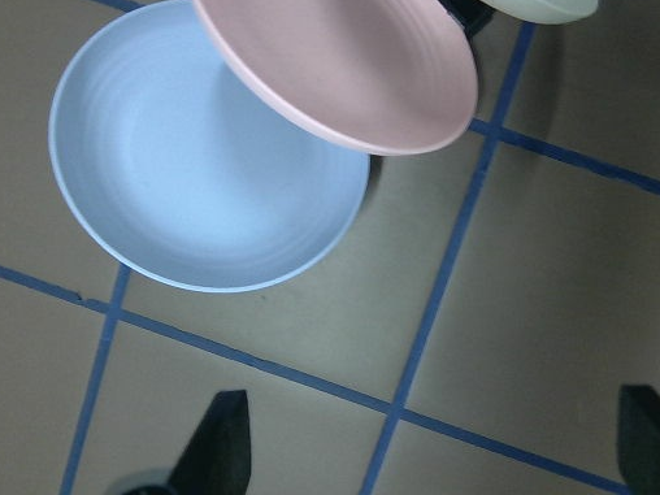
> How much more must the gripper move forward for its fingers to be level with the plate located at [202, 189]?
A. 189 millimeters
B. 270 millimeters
B.
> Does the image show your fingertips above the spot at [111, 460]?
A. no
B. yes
B.
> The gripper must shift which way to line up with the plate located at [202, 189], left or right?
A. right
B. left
B.
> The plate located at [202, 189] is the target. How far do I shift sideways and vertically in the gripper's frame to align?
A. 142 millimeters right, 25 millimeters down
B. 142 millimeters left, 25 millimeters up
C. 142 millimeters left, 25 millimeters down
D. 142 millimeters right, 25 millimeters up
B.
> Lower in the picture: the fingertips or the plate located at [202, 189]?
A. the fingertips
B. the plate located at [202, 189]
A.
